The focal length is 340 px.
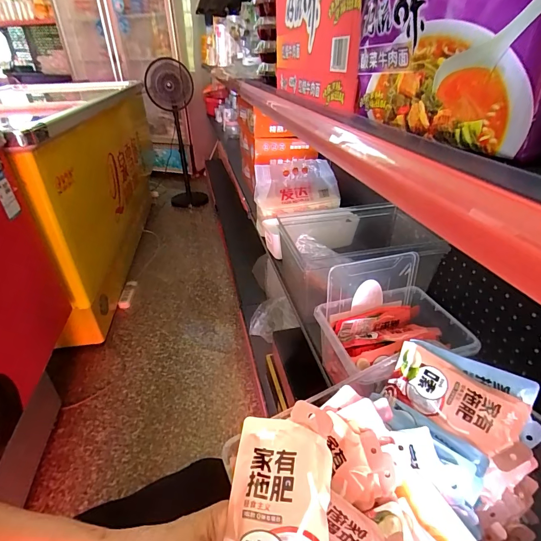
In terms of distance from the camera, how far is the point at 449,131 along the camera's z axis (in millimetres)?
261

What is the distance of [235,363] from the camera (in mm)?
1316

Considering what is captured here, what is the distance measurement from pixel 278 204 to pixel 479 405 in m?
0.760

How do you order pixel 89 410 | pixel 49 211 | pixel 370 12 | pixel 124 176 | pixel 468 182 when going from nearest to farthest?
pixel 468 182
pixel 370 12
pixel 49 211
pixel 89 410
pixel 124 176

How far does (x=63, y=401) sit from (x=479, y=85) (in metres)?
1.438

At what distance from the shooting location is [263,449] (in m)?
0.264

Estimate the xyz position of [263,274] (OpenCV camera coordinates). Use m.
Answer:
(-0.029, 0.016, 1.344)

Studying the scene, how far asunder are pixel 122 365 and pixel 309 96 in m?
1.197

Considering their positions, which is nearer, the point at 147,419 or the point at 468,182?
the point at 468,182

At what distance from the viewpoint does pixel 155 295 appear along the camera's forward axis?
1.703 meters

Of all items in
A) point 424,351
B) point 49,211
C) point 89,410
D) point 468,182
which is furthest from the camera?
point 89,410

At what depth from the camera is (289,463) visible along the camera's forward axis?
25.3 cm

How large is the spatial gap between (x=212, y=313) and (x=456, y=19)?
143.5 centimetres

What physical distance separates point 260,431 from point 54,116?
6.018ft

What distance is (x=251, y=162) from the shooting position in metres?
1.288

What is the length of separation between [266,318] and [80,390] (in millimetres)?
745

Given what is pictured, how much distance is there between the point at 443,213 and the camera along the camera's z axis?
0.221 m

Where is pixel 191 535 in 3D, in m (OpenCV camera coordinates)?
(-0.050, 0.167, 0.215)

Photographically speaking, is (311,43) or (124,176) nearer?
(311,43)

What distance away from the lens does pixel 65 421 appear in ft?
3.704

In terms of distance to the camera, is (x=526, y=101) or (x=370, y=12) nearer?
(x=526, y=101)

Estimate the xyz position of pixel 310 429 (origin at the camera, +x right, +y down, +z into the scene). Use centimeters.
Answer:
(3.1, 12.4, 26.6)

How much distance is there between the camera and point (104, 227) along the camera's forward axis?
5.139 ft
